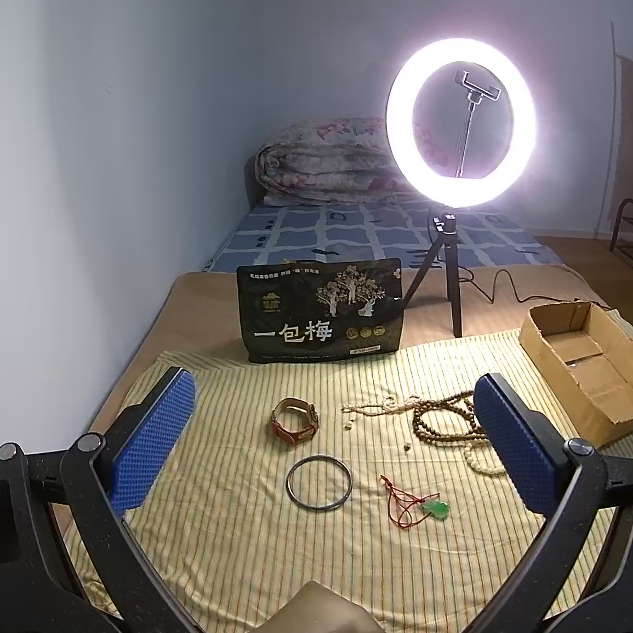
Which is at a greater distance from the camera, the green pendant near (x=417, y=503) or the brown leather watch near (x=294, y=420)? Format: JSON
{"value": "brown leather watch"}
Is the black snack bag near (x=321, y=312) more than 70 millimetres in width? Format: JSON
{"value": true}
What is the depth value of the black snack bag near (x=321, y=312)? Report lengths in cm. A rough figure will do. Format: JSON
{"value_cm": 48}
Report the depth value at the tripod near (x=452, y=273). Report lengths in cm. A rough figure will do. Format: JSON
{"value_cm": 54}
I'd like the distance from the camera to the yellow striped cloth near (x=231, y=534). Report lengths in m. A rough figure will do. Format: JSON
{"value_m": 0.26}
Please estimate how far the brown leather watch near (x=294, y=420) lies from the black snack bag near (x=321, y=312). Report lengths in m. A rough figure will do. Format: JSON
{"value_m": 0.16}
